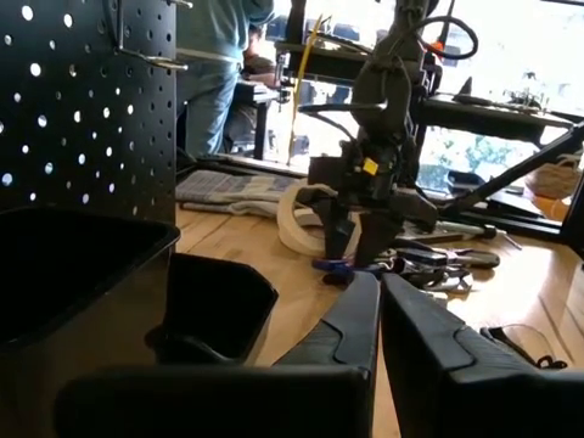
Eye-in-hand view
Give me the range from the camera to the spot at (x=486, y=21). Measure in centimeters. around 298.6 centimeters
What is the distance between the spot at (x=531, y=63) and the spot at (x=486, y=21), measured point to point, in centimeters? around 49.8 centimeters
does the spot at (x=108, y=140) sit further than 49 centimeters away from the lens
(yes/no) no
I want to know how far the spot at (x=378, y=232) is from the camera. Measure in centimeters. around 45.6 centimeters
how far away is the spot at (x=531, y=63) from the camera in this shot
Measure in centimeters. around 297.5 centimeters
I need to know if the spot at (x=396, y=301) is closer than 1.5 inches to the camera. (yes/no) no
